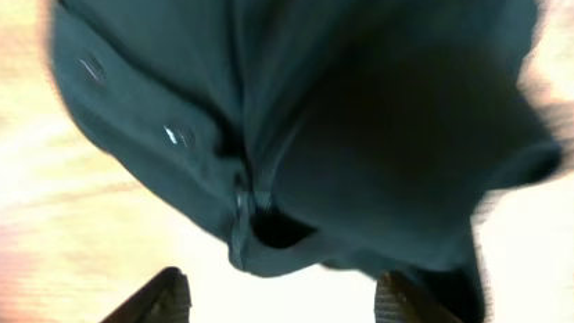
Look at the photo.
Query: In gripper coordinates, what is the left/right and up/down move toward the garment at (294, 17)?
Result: Go 0.2 inches right and 1.4 inches up.
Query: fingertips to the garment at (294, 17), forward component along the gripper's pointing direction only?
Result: Around 4.6 inches forward.
